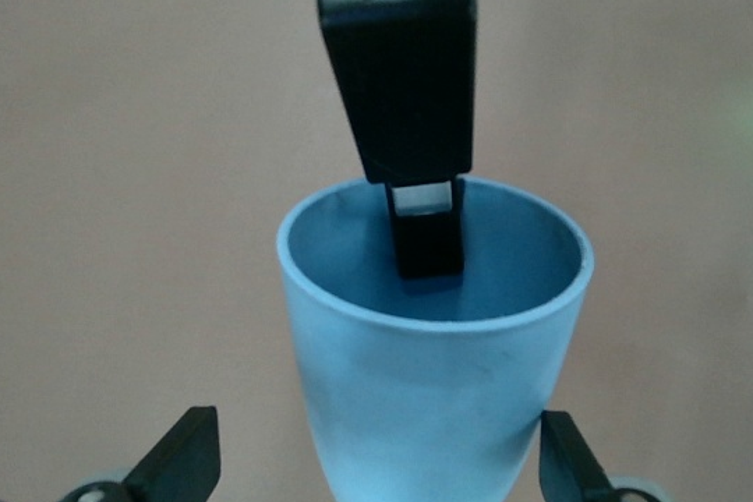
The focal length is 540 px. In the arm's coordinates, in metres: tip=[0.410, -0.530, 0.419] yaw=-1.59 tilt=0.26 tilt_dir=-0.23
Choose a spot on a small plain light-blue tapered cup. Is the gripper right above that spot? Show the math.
Small plain light-blue tapered cup: at (430, 374)
Going straight down, the gripper lands at: (377, 441)
Error right in the picture ≈ 0.013 m
Error up in the picture ≈ 0.023 m
Picture right, in the arm's axes = (cos(yaw), sin(yaw)) = (cos(-1.59), sin(-1.59)) = (-0.019, -1.000)
Picture up, in the arm's axes = (-sin(yaw), cos(yaw)) = (1.000, -0.019)
Move = error right × picture right + error up × picture up = 0.013 × (-0.019, -1.000) + 0.023 × (1.000, -0.019) = (0.023, -0.013) m
New position = tip + move = (0.410, -0.530) + (0.023, -0.013) = (0.433, -0.543) m
Distance to move = √(0.023² + (-0.013)²) = 0.026 m
Lined up (within 0.02 m)? 0.026 ≥ 0.02, so no
